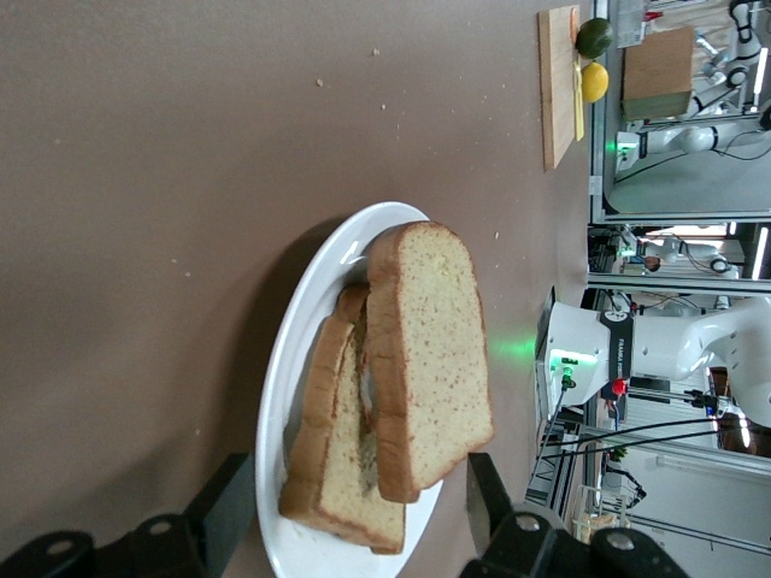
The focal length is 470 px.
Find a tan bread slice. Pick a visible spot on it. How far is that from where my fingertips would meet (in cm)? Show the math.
Where the fingertips would meet: at (360, 470), depth ~ 16.4 cm
Tan bread slice: at (427, 342), depth ~ 25.2 cm
Forward = object depth - fingertip depth = 25.2 - 16.4 = 8.8 cm
Right of the fingertips ~ 3.1 cm
Down from the fingertips ~ -3.6 cm
Straight-line distance = sqrt(forward**2 + right**2 + down**2) = sqrt(8.8**2 + 3.1**2 + (-3.6)**2) = 10.0 cm
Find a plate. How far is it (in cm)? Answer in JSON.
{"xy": [301, 550], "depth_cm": 21.8}
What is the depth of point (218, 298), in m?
0.195
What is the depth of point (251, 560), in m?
0.220
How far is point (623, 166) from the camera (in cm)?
247.0
